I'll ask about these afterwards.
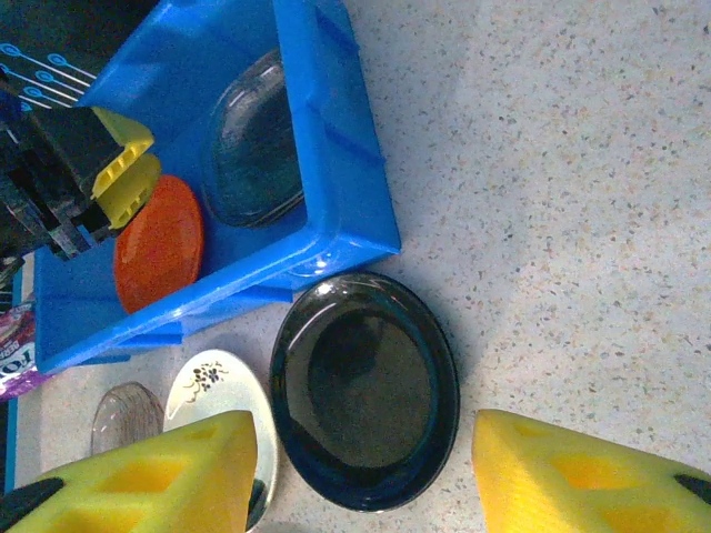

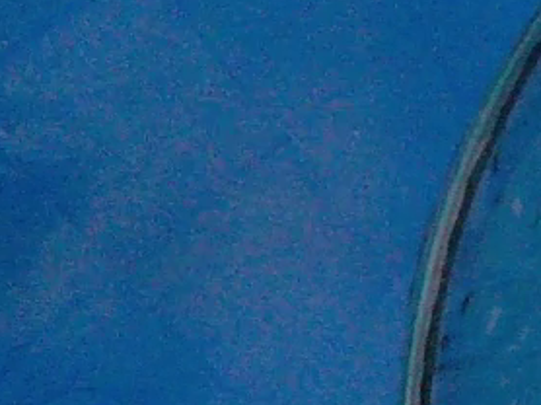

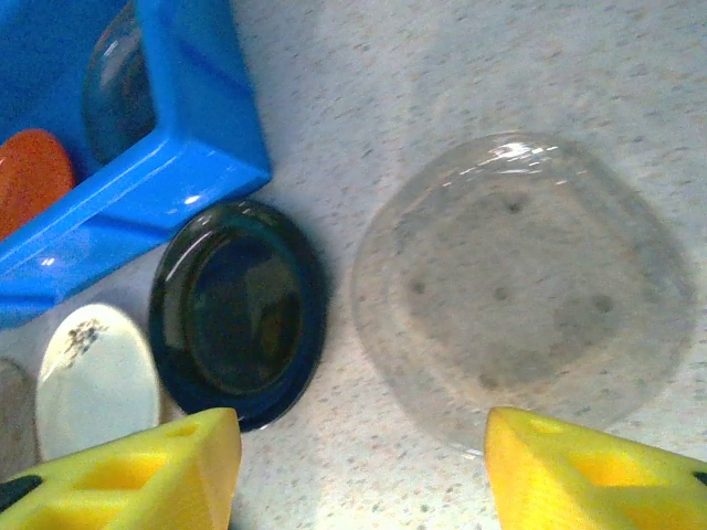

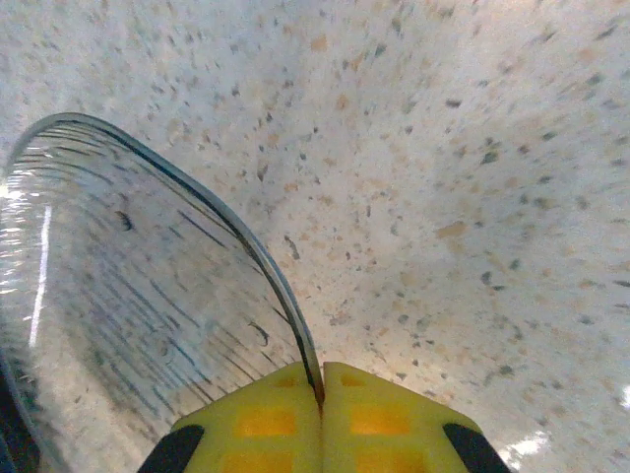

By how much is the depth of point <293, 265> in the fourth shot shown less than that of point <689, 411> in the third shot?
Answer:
65 mm.
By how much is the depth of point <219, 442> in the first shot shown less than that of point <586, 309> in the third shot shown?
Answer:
129 mm.
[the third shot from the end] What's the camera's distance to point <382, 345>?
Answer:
Approx. 141 mm.
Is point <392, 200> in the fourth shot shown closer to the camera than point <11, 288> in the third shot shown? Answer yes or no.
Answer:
Yes.
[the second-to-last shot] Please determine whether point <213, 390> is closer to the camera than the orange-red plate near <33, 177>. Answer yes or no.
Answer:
Yes.
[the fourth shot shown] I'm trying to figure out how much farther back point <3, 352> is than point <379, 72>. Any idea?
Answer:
Approx. 83 mm.
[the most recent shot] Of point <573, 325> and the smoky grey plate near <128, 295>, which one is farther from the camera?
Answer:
The smoky grey plate near <128, 295>.
